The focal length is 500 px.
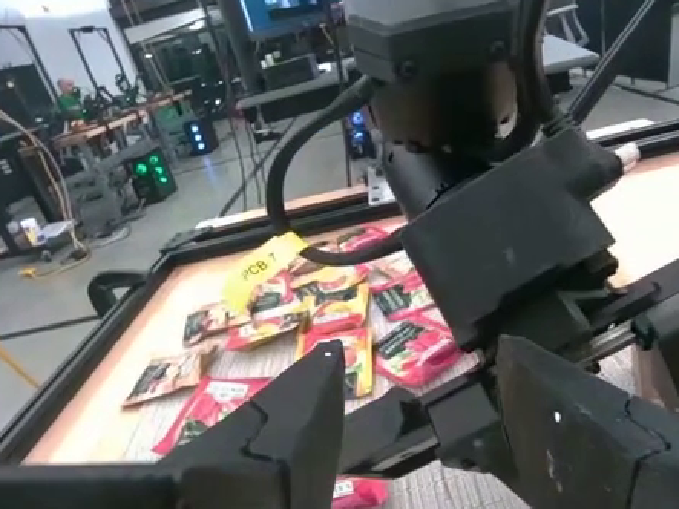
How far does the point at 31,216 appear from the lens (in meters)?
4.063

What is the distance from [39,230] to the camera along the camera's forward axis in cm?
394.8

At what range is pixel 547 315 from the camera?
143mm

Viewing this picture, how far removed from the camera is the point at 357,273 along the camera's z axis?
512 mm

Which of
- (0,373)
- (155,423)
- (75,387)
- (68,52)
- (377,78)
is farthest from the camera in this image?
(68,52)

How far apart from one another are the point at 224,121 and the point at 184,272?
5136mm

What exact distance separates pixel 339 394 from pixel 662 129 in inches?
27.88

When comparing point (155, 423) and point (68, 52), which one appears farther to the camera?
point (68, 52)

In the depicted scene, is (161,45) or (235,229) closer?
(235,229)

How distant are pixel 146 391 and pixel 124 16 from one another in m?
5.381

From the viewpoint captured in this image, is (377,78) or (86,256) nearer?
(377,78)

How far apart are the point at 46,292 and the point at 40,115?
64.32 inches

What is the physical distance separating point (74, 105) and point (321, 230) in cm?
461.5

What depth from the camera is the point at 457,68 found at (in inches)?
6.20

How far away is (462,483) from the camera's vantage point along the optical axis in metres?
0.258

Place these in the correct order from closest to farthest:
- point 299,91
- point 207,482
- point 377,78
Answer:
point 207,482 < point 377,78 < point 299,91

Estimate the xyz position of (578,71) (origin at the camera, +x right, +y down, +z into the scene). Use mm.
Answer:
(491, -376, 989)

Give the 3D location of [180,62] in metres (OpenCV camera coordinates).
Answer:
(-1.593, -1.933, 5.111)

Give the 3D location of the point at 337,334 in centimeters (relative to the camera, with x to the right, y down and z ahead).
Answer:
(-0.1, 6.8, 41.7)

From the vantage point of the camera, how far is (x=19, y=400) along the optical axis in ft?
7.201

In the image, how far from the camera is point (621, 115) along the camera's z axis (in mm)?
3277

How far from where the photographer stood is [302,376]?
0.278ft
